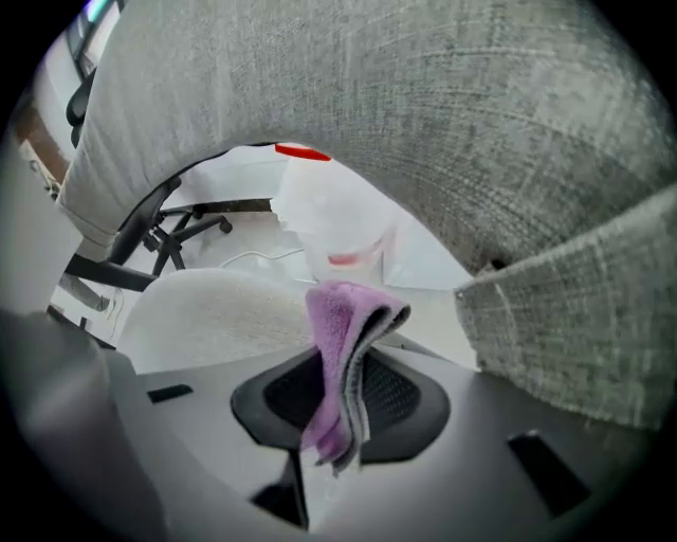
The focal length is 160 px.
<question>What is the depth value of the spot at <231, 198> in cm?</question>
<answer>approximately 78.1 cm</answer>
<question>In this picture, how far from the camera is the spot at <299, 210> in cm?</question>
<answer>approximately 30.1 cm</answer>
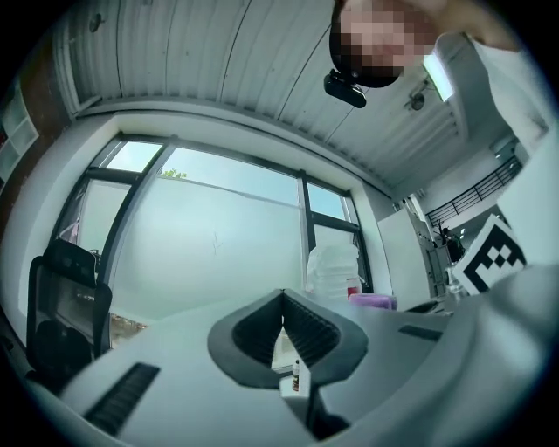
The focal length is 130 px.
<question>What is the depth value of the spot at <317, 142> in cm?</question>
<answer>approximately 148.9 cm</answer>
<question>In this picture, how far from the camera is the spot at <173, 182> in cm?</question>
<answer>approximately 104.0 cm</answer>
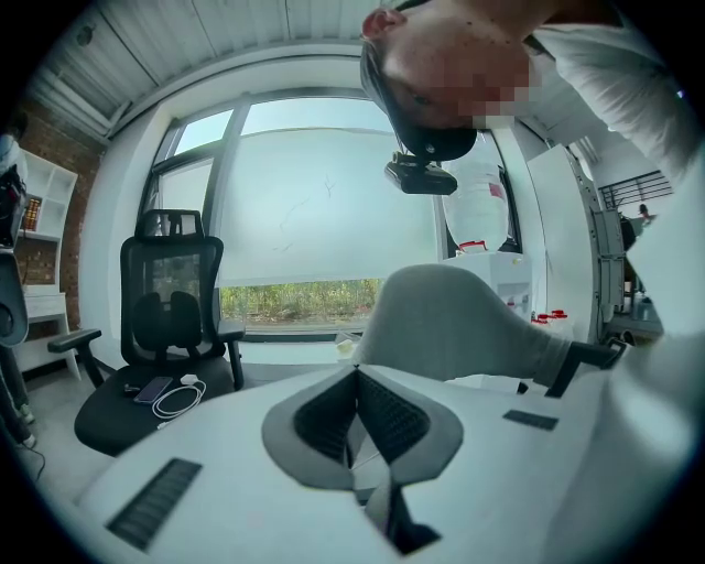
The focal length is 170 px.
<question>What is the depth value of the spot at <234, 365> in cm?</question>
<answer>approximately 47.0 cm</answer>
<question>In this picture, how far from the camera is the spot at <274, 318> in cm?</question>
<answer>approximately 105.6 cm</answer>
